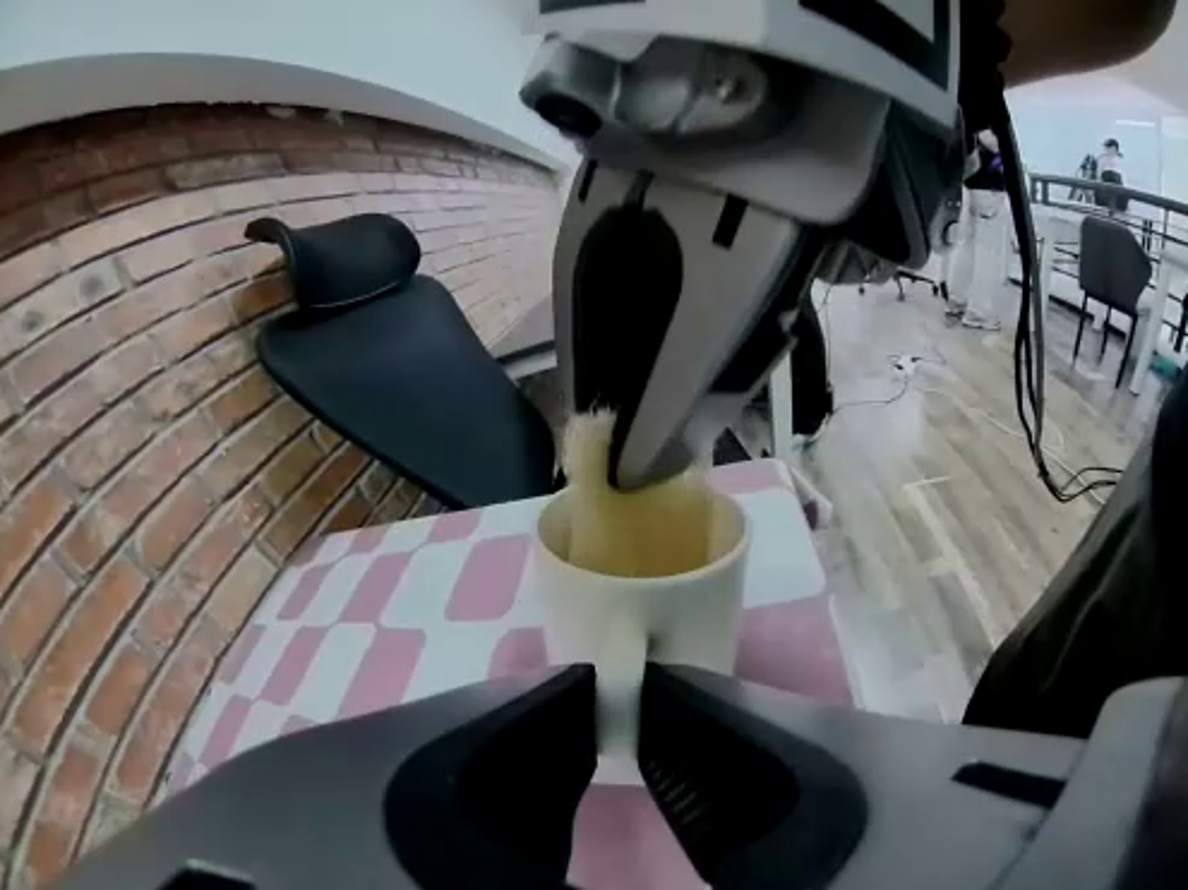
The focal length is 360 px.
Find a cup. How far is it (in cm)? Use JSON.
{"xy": [613, 624], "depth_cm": 11.4}
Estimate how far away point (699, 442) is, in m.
0.12
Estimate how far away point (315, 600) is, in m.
0.33
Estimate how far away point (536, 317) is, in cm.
115.1
